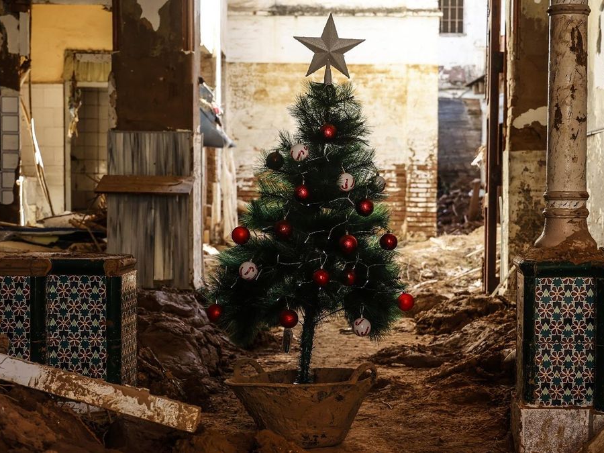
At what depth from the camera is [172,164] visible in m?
8.60

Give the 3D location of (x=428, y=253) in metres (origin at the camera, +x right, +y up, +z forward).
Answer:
(2.14, -0.45, 14.21)

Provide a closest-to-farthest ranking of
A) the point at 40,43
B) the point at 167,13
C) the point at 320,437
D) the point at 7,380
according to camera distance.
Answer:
the point at 7,380 < the point at 320,437 < the point at 167,13 < the point at 40,43

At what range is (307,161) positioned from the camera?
4.87m

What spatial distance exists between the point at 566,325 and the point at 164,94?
5.49 meters

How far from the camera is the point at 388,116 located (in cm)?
1725

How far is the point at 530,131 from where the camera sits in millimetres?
8863

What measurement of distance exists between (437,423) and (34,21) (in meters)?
11.4

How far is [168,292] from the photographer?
8189mm

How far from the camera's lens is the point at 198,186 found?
9.04 m

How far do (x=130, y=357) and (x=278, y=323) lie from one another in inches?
34.6

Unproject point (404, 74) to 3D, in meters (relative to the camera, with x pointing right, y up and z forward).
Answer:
(2.10, 3.11, 17.22)

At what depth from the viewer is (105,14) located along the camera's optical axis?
14077 mm

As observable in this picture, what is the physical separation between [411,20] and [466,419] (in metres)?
13.2

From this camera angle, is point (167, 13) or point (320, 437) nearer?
point (320, 437)

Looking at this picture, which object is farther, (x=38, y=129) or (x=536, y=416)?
(x=38, y=129)

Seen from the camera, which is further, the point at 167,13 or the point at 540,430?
the point at 167,13

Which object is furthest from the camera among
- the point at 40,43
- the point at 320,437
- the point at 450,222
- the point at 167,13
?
the point at 450,222

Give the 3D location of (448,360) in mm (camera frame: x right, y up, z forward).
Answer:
(1231, -1122, 7039)

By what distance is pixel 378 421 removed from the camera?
5312 mm

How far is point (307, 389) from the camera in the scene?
443 centimetres

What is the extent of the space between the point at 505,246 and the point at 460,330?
1416mm

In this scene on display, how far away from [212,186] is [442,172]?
31.8 feet
